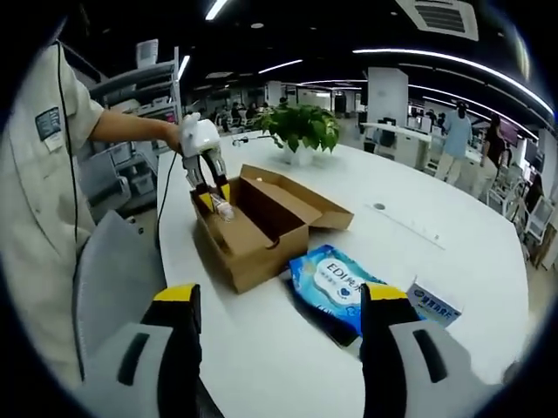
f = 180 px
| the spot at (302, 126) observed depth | 71.1cm |
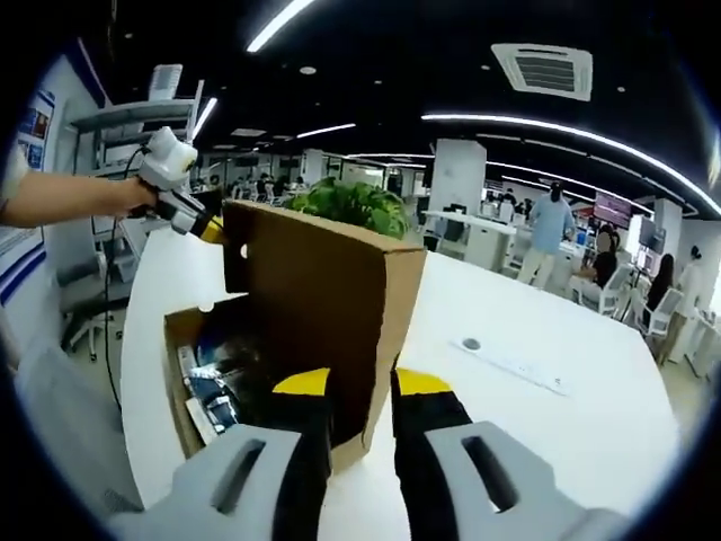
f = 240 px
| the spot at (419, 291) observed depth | 65.9cm |
